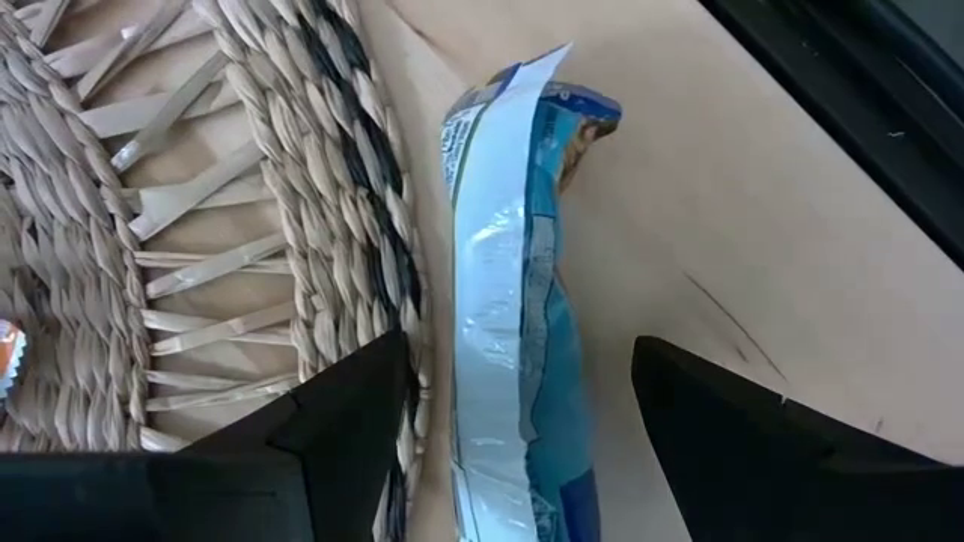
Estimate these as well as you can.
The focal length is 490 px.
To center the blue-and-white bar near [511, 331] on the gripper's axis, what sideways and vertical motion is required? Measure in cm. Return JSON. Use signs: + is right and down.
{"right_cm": -0.5, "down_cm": -1.5}
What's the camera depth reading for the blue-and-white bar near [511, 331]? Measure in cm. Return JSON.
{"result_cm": 8.8}
